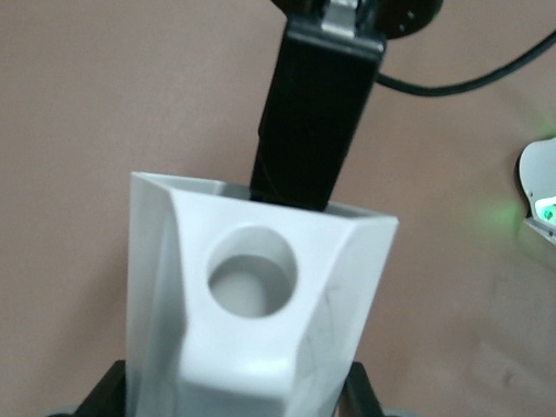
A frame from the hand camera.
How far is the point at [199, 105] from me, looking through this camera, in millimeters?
590
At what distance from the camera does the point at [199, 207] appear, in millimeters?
101
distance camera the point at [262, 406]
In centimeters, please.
9.9
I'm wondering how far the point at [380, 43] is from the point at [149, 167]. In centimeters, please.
44.5
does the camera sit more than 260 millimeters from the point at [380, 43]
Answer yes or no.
No
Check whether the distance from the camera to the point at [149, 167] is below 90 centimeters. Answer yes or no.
Yes
